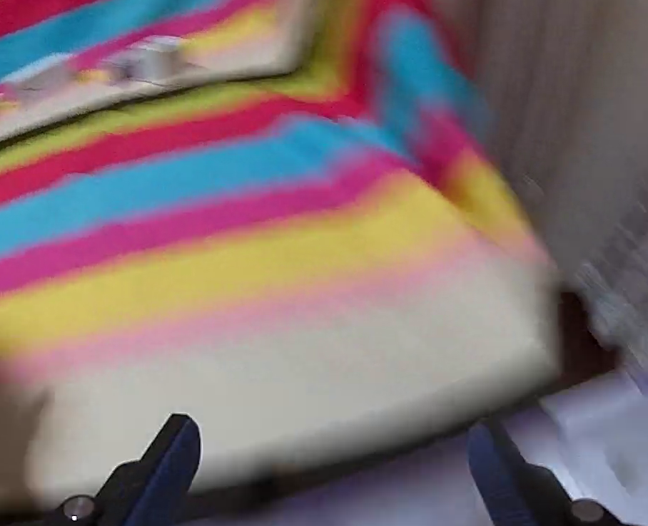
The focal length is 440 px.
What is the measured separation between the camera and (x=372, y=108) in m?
0.405

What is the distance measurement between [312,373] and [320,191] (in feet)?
0.478

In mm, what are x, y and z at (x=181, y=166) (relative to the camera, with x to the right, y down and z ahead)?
(-113, -79, 334)

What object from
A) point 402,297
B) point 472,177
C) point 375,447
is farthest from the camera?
point 472,177

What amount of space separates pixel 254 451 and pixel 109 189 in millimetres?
242

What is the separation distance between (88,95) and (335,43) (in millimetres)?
309

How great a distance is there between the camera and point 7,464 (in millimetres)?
157

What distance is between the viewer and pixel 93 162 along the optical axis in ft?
1.145

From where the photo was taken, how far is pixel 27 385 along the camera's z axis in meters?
0.189

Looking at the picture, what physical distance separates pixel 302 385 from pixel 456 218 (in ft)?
0.511

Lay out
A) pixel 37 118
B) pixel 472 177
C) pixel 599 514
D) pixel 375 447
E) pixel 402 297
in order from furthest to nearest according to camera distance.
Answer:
pixel 37 118
pixel 472 177
pixel 402 297
pixel 375 447
pixel 599 514

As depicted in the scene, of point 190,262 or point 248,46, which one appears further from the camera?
point 248,46

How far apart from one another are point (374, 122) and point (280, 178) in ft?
0.405

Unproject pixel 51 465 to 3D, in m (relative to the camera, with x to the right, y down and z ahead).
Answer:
(-0.127, 0.089, 0.160)

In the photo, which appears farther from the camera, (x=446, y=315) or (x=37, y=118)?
(x=37, y=118)

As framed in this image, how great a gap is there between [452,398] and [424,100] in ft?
0.914

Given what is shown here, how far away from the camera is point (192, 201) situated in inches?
11.75

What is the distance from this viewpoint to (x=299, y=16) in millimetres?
485

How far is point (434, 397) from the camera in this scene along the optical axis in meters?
0.190

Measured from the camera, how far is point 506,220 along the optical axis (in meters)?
0.288

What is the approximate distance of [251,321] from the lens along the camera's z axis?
22.3cm

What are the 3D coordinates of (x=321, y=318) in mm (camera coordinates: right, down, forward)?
(-1, 28, 224)

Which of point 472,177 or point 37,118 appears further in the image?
point 37,118
